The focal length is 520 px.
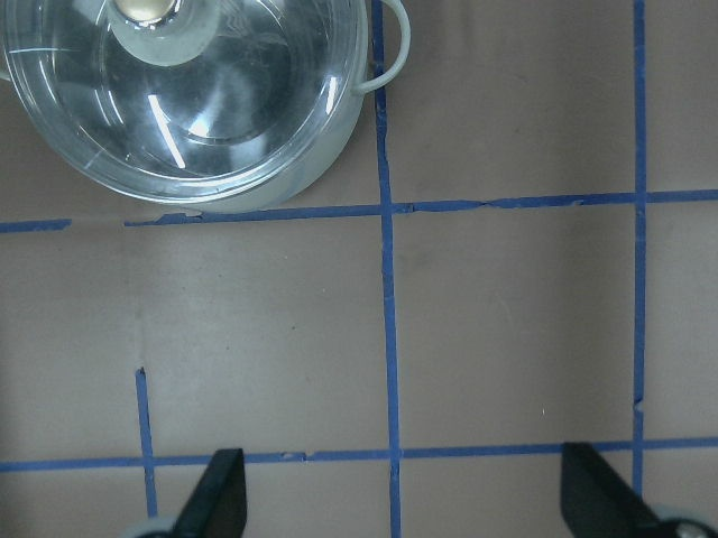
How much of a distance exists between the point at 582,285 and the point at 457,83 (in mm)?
224

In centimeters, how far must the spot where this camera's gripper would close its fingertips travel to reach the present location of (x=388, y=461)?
37.8

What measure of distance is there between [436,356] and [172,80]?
0.343 meters

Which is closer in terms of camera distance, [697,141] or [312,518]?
[697,141]

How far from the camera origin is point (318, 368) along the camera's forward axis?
50.5 centimetres

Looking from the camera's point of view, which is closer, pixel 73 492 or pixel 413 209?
pixel 413 209

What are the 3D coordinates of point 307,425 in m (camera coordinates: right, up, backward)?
(-0.057, -0.158, -0.510)

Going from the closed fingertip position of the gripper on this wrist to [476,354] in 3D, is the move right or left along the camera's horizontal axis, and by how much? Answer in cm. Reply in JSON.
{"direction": "right", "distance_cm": 9.6}

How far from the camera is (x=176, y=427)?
51.3cm

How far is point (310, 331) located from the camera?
502 mm

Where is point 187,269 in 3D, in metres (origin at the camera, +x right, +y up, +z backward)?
(-0.171, -0.004, -0.498)

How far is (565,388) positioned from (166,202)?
39.7 centimetres

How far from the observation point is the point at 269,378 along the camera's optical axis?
50.7 cm

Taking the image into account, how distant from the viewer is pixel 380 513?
51.8 centimetres

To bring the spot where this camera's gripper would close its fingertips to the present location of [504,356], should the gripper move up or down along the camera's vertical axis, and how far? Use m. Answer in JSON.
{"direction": "down", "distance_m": 0.028}

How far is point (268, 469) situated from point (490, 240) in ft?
1.028

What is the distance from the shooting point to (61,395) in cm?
51.3

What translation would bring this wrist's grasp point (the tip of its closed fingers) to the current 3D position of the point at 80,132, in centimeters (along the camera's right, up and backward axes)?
(-21.2, 15.3, -20.4)

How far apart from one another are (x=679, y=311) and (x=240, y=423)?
0.438m

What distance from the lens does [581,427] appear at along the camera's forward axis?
1.659 feet

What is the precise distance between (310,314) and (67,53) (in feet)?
0.953

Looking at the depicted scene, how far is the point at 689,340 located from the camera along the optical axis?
1.627 ft

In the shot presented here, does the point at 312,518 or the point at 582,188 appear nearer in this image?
the point at 582,188

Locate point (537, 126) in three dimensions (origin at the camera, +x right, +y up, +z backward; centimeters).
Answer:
(15.9, 12.9, -47.9)

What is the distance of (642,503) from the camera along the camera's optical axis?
113 mm
